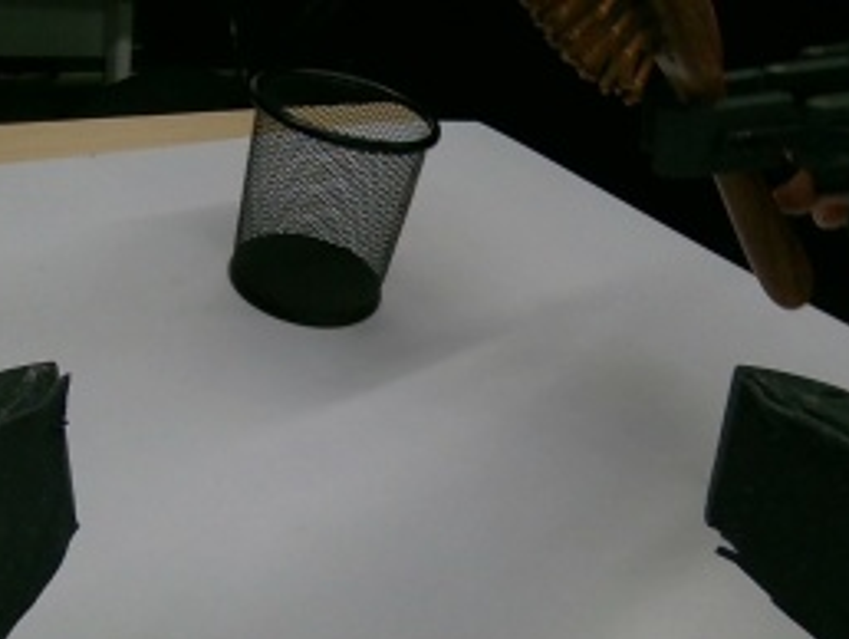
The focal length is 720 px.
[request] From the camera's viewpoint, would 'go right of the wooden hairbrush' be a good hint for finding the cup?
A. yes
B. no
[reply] B
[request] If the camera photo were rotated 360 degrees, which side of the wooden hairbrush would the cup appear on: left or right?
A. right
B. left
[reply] B
